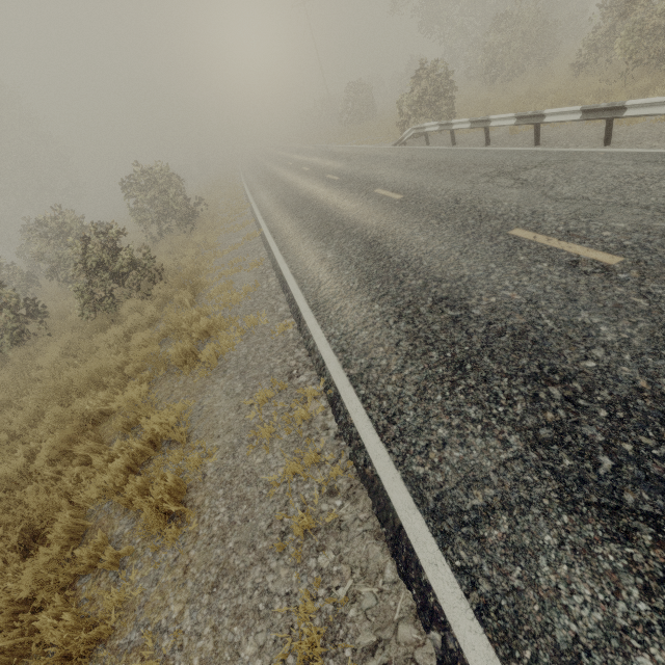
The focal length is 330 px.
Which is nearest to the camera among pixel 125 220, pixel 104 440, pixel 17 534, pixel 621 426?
pixel 621 426

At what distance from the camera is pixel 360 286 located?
5914mm

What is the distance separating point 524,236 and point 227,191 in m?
25.2

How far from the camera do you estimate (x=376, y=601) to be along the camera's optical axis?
2.44 metres

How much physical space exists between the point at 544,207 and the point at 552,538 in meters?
5.46

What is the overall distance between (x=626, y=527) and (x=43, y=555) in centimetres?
518

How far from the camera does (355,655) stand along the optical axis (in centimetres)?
226

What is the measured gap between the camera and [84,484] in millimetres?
4719

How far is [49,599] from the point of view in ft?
11.0

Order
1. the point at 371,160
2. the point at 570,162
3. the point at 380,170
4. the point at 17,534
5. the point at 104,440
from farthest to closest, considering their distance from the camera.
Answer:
the point at 371,160 → the point at 380,170 → the point at 570,162 → the point at 104,440 → the point at 17,534

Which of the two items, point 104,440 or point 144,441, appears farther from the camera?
point 104,440

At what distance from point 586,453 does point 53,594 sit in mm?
5178

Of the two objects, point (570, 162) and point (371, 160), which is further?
point (371, 160)

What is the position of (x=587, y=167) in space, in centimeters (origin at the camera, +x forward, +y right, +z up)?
(655, 503, 325)

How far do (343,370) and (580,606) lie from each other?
2965 millimetres

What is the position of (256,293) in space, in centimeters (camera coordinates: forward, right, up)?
(788, -181, 92)

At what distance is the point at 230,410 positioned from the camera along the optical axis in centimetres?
478

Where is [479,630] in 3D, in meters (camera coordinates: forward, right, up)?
(2.04, 0.90, -1.82)

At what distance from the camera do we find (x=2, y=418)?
6879 mm

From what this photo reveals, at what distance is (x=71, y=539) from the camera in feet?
12.6

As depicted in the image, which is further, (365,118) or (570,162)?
(365,118)
